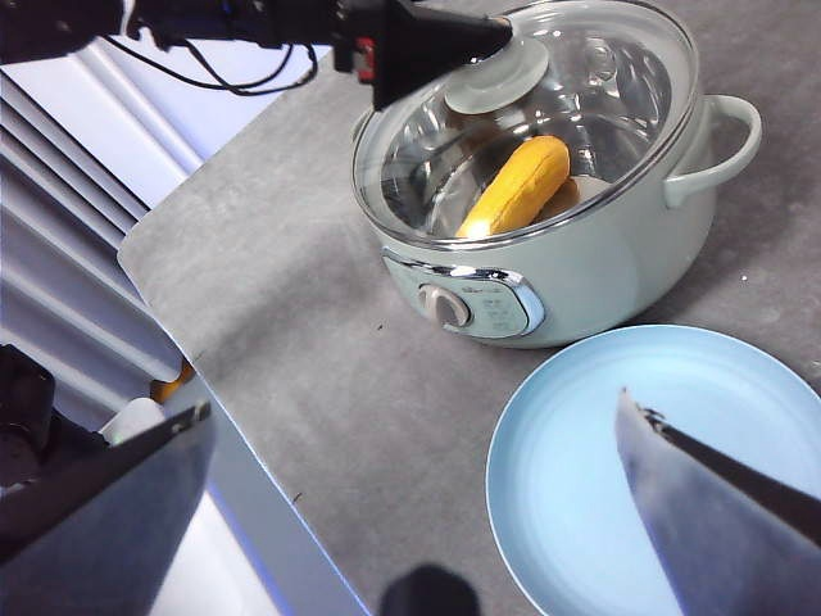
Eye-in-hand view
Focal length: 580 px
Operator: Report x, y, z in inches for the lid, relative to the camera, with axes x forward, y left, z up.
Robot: (17.5, -5.5, 6.9)
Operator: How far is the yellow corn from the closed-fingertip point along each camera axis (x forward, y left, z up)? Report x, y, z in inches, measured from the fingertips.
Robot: (11.8, -2.9, 4.6)
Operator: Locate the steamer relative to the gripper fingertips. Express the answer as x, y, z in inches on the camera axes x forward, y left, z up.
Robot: (8.5, -4.6, 2.2)
